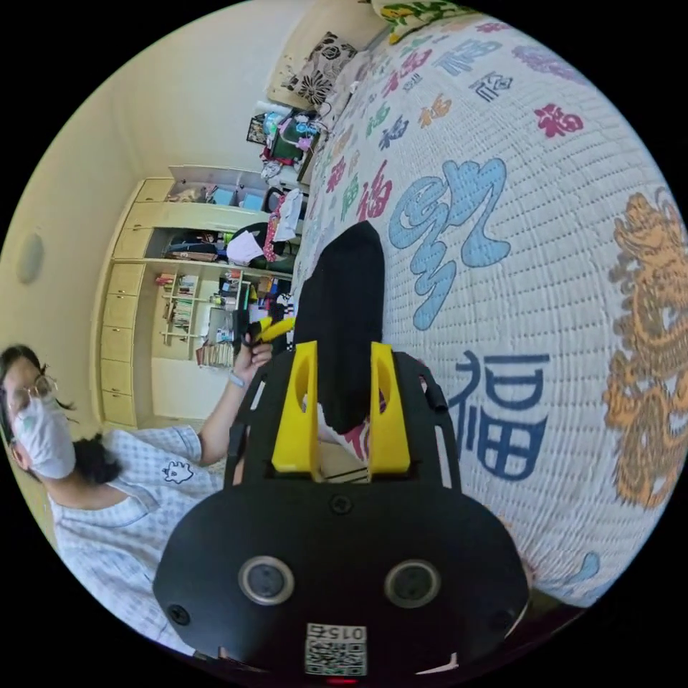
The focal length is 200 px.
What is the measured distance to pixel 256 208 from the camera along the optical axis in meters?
2.36

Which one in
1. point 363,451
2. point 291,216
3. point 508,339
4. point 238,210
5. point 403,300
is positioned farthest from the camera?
point 238,210

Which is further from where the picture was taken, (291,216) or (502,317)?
(291,216)

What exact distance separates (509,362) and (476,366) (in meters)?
0.03

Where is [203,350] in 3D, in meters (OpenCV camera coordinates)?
(-1.809, 0.011, 2.195)

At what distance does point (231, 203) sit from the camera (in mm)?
2236

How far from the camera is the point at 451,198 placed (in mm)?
151

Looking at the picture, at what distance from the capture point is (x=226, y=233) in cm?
217.6

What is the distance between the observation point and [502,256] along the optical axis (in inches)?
4.47

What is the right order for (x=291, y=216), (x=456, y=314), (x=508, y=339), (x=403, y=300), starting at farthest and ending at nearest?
(x=291, y=216) → (x=403, y=300) → (x=456, y=314) → (x=508, y=339)

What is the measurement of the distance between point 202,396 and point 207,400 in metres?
0.10

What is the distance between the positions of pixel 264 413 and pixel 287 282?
2.73 m

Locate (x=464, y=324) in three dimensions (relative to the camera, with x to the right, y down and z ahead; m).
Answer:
(0.095, -0.020, 0.147)

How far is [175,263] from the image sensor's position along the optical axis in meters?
1.94

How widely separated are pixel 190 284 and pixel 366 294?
324.6cm

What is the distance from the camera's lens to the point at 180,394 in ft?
8.07

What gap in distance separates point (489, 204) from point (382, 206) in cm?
18.8

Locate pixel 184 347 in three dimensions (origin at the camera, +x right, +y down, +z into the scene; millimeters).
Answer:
(-2446, -30, 2481)

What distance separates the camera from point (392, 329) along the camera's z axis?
235 millimetres

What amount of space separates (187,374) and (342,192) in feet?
10.74

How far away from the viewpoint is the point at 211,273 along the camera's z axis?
2350 mm

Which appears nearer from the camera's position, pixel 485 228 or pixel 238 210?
pixel 485 228

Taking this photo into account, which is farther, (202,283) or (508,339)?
(202,283)
